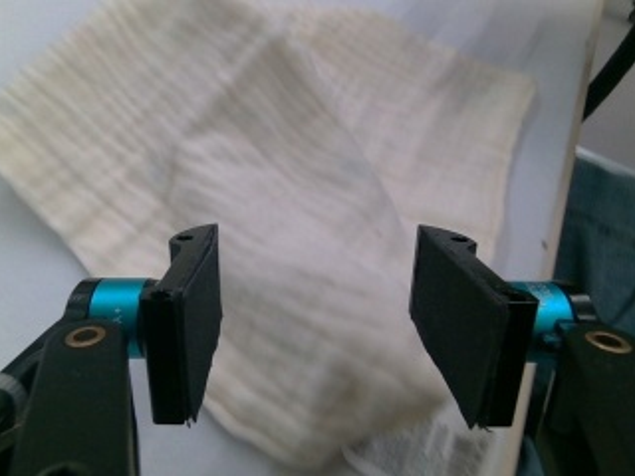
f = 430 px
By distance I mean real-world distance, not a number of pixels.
From the spot at (x=415, y=42) to the spot at (x=530, y=238) it is one hundred sixty-three millimetres.
The nearer to the camera, of the spot at (x=306, y=177) and the spot at (x=580, y=201), is the spot at (x=306, y=177).
The distance from the camera to the spot at (x=96, y=129) is one hundred ninety-four millimetres.
The photo places the spot at (x=415, y=42) at a depth of three hundred one millimetres.
Straight-line distance, the spot at (x=306, y=177) to the spot at (x=96, y=129): one hundred two millimetres.
As the crow flies, the spot at (x=580, y=201) to the spot at (x=147, y=350) is three hundred fifty-six millimetres.
The depth of the spot at (x=387, y=225) is one hundred ninety-nine millimetres.
